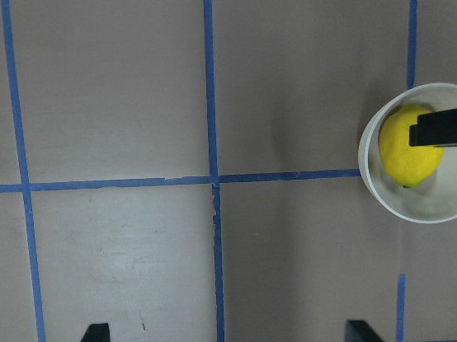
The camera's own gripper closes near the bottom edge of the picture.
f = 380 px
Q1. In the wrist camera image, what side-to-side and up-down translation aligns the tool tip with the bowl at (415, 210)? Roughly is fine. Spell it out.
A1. Right by twenty-four centimetres, up by zero centimetres.

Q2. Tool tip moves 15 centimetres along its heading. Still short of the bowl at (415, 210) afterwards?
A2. Yep.

